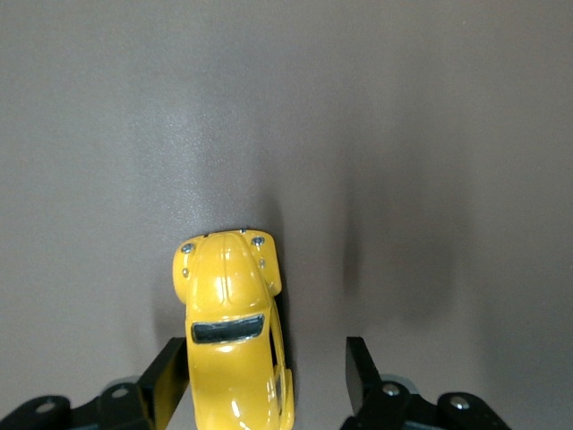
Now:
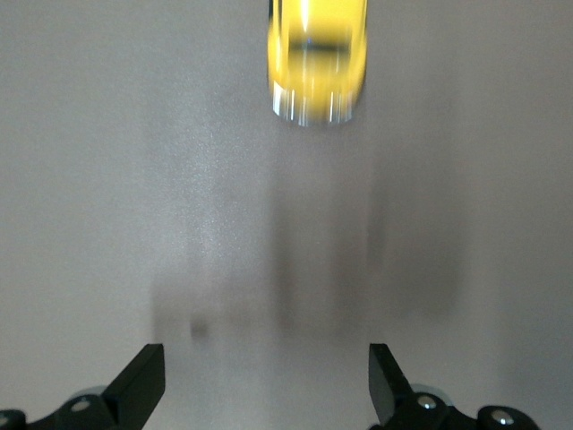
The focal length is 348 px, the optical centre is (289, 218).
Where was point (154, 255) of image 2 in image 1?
out of view
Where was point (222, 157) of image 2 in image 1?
hidden
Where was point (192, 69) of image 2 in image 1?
[123, 268]
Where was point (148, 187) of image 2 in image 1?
[88, 388]
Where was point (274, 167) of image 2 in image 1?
hidden
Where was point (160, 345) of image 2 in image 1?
on the gripper
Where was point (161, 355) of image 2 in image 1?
on the gripper
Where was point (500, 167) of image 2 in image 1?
[445, 338]
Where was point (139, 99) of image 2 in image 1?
[71, 302]
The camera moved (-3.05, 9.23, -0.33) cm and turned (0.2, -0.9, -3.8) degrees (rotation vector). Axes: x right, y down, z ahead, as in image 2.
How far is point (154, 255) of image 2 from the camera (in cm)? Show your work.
Match in image 1: out of view, so can't triangulate
Depth ≈ 17.5 cm
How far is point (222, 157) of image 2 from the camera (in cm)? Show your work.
Match in image 1: hidden, so can't triangulate
Depth ≈ 17.3 cm
